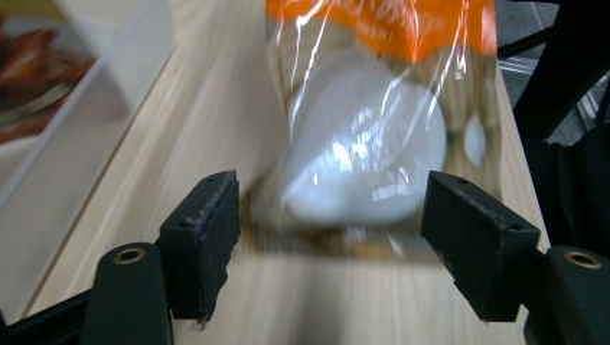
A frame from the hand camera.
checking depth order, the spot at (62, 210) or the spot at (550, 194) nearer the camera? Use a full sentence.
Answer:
Between the spot at (62, 210) and the spot at (550, 194), the one closer to the camera is the spot at (62, 210).
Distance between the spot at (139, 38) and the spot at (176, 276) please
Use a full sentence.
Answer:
The estimated distance from the spot at (176, 276) to the spot at (139, 38) is 5.8 inches.
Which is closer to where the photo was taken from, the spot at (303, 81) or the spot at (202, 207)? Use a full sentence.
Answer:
Checking the spot at (303, 81) against the spot at (202, 207), the one with less depth is the spot at (202, 207).
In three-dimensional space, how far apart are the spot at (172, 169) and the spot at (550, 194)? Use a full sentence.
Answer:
The spot at (550, 194) lies at a distance from the spot at (172, 169) of about 11.7 inches.
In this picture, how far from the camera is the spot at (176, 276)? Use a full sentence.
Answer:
Looking through the camera, the spot at (176, 276) is about 2.7 inches away.
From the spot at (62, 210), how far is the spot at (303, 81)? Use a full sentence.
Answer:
The distance from the spot at (62, 210) to the spot at (303, 81) is 4.9 inches.
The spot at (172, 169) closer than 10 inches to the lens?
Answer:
yes
